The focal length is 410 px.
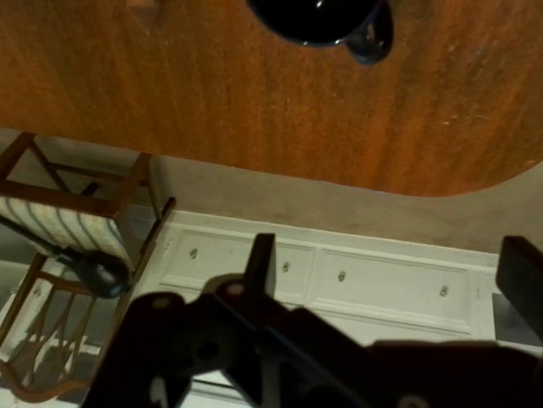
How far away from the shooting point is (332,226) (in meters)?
1.771

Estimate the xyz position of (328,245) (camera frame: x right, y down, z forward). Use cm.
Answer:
(25.2, 17.9, 179.3)

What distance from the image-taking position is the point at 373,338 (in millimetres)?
1578

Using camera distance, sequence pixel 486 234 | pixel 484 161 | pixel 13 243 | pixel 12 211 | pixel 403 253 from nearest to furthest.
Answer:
pixel 484 161, pixel 12 211, pixel 486 234, pixel 403 253, pixel 13 243

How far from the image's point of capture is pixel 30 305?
1.701 metres

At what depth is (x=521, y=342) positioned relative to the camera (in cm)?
149.2

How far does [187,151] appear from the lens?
50.4cm

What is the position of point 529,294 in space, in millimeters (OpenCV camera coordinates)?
(85, 30, 130)

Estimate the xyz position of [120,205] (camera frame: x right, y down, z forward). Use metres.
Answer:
(-0.486, 0.007, 1.397)

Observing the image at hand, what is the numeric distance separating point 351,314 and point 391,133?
1.352 m

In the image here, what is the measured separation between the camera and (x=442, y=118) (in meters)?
0.376

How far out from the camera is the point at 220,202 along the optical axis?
5.990ft

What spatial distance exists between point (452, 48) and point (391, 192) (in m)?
0.187

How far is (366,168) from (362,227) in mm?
1314

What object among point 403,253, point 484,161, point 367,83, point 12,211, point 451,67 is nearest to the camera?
point 451,67

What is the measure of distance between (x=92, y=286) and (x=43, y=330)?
0.338 m

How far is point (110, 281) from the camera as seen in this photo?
150.2 cm

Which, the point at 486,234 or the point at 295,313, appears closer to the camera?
the point at 295,313

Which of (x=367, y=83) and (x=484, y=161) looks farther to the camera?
(x=484, y=161)

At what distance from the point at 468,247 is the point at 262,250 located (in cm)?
173.8

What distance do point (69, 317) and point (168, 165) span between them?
2.277ft

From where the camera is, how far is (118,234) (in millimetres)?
1429

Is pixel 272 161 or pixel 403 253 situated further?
pixel 403 253
